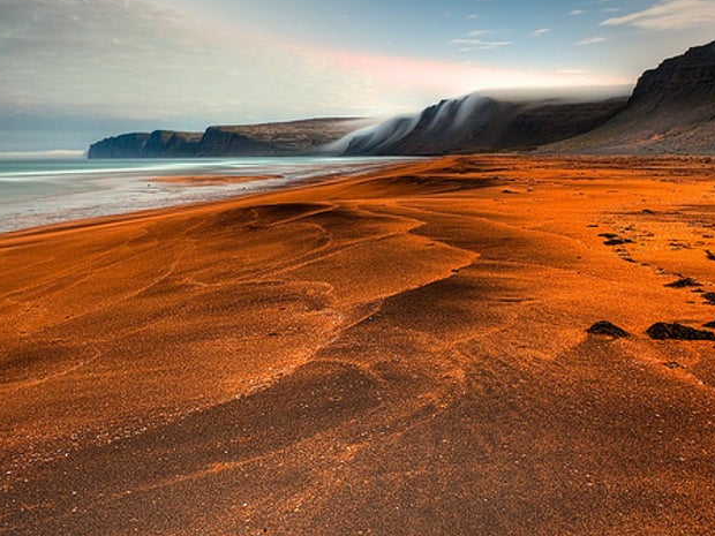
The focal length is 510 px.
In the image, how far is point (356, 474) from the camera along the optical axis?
3297 mm

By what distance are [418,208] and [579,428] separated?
1209cm

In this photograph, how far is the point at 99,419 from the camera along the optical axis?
423 cm

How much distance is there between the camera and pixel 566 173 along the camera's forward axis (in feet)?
115

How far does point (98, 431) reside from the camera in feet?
13.2

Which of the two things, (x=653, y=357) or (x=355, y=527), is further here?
(x=653, y=357)

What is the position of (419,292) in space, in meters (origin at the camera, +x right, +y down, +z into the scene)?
(0.88, 0.35, 7.22)

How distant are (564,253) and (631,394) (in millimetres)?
5518

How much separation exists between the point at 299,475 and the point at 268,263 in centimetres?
649

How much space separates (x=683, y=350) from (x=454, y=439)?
2870mm

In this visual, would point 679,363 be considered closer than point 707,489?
No

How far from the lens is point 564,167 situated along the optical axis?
4448 centimetres

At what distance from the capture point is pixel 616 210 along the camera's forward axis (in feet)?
52.0

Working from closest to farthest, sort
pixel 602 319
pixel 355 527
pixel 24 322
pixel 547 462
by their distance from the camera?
pixel 355 527 → pixel 547 462 → pixel 602 319 → pixel 24 322

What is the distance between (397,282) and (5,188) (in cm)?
5762

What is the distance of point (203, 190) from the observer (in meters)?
42.3

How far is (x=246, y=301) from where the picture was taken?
24.1ft

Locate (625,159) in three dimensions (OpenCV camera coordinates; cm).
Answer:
(3442, -1382, 6567)

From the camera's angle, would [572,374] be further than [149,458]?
Yes

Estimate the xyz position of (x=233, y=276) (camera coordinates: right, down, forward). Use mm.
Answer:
(-2145, 150, 8813)

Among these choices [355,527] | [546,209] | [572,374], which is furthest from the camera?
[546,209]

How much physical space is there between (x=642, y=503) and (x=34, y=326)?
728 centimetres

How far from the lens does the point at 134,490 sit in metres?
3.25
